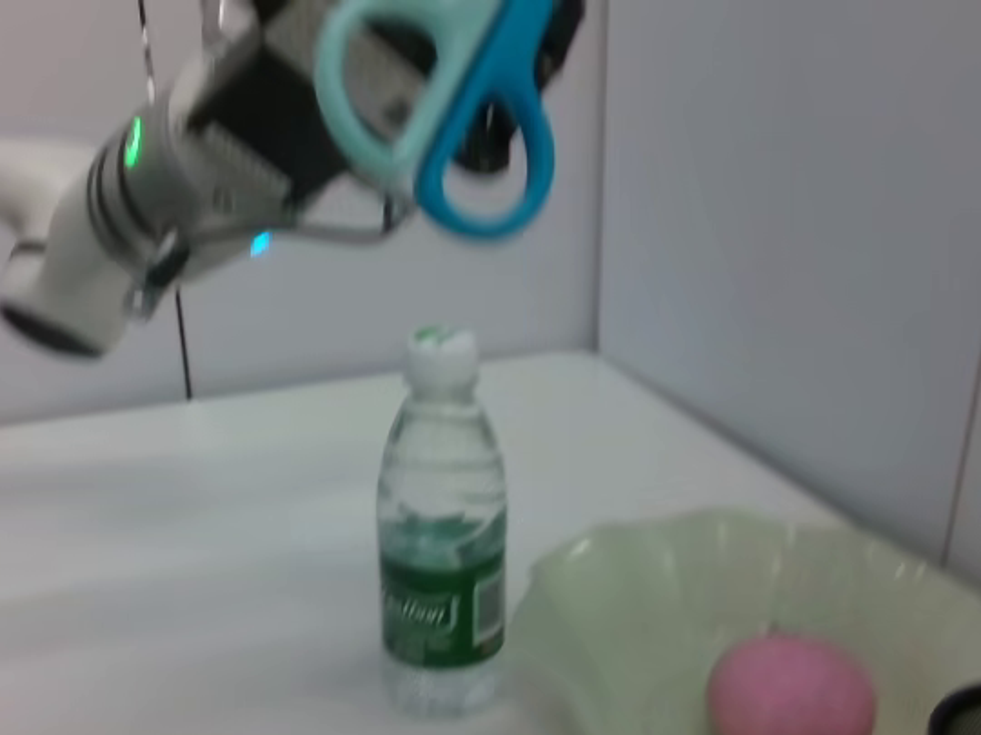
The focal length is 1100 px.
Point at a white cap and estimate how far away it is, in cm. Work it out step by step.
Position in the image: (440, 352)
Edges: (407, 359), (476, 359)
Size in pixels = 476 − 407 = 69 px
Physical size ≈ 2.9 cm
Depth = focal length × physical size / size in pixels = 1100 × 2.9 / 69 = 46.2 cm
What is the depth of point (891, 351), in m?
0.647
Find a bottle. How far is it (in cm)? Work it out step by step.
Position in the image: (440, 481)
Edges: (442, 327), (442, 715)
Size in pixels = 715 − 327 = 388 px
Physical size ≈ 18.2 cm
Depth = focal length × physical size / size in pixels = 1100 × 18.2 / 388 = 51.6 cm
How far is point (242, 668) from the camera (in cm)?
55.5
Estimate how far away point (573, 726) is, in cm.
50.8
